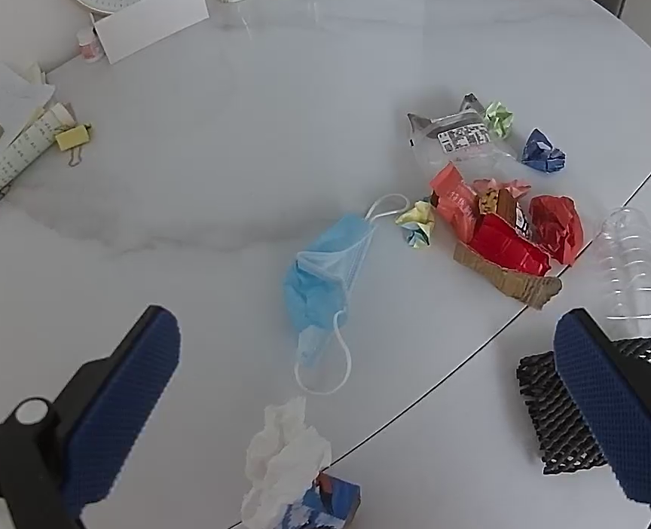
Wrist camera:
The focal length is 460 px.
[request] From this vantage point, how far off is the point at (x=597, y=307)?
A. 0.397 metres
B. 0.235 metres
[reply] A.
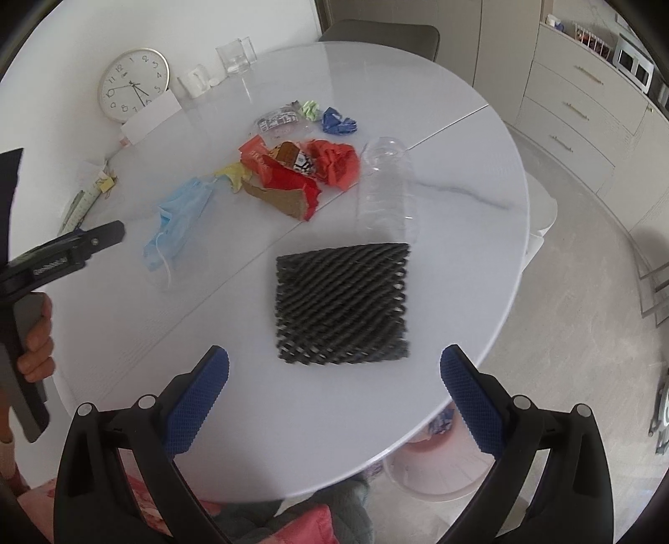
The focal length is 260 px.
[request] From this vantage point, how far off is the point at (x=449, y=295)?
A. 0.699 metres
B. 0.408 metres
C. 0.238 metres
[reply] C.
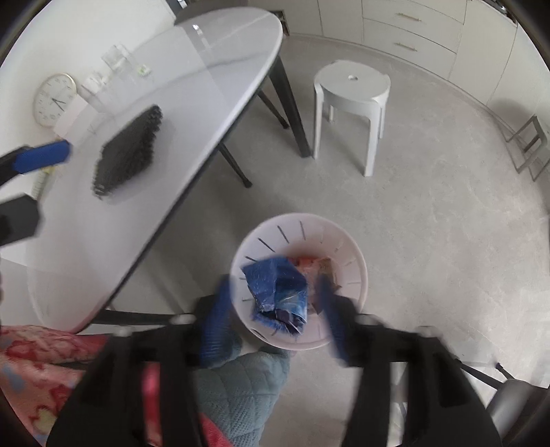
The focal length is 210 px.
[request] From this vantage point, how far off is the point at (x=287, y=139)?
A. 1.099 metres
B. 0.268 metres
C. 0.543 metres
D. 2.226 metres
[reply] A.
